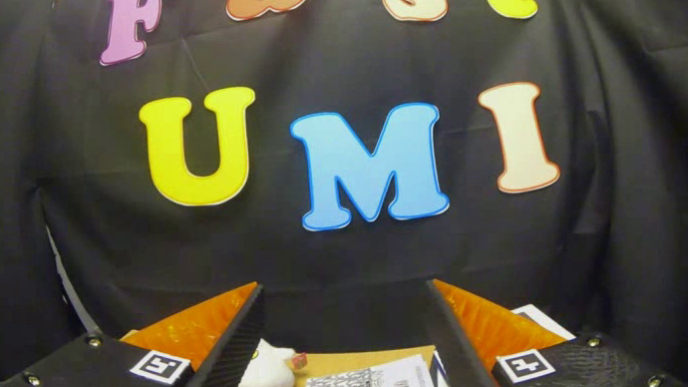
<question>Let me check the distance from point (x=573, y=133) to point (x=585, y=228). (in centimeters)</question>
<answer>Estimated: 25.4 cm.</answer>
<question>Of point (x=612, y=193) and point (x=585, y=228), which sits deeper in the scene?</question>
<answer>Point (x=585, y=228) is deeper.</answer>
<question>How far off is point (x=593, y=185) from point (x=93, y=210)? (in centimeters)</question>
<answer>Best guess: 130.9 cm.</answer>
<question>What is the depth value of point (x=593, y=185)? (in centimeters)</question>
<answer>Roughly 57.9 cm.</answer>
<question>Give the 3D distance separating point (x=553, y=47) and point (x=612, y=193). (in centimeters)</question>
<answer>The distance is about 40.2 cm.</answer>
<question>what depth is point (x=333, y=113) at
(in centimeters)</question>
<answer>The camera is 70.0 cm from point (x=333, y=113).</answer>
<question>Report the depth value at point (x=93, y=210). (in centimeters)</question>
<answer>The camera is 75.9 cm from point (x=93, y=210).</answer>
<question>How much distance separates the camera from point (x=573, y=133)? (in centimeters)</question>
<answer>Its depth is about 59.3 cm.</answer>
